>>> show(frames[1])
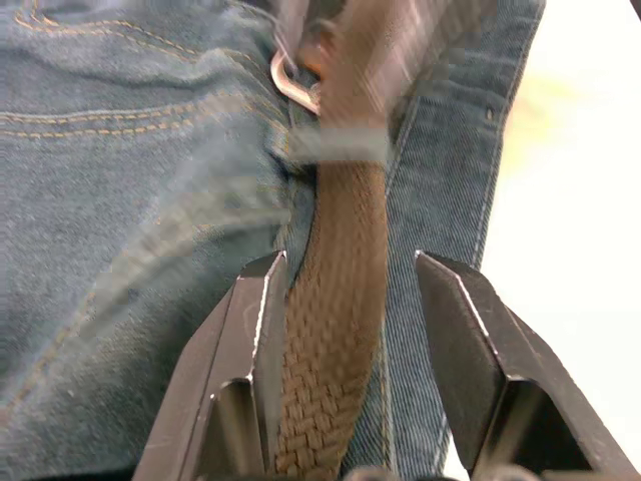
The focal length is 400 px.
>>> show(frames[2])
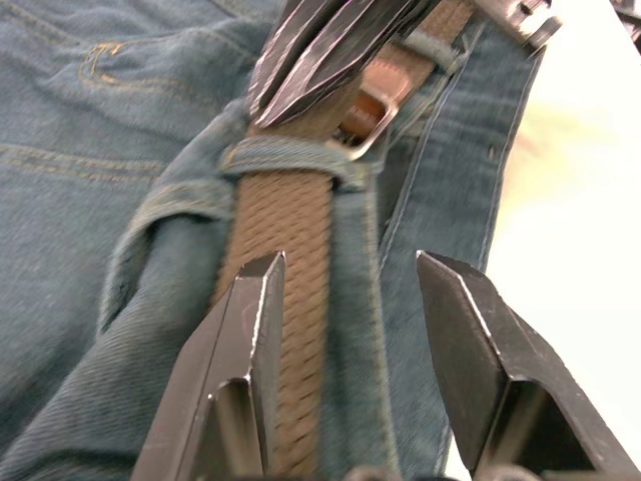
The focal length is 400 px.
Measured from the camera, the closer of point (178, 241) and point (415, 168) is point (178, 241).
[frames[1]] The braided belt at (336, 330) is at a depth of 0.101 m.
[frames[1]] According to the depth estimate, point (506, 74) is 0.200 m from the camera.
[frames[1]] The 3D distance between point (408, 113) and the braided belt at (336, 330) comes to 0.104 m.
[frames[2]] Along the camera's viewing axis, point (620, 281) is 0.170 m out.
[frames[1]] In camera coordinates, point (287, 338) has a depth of 0.098 m.
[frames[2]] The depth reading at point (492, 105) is 0.206 m.
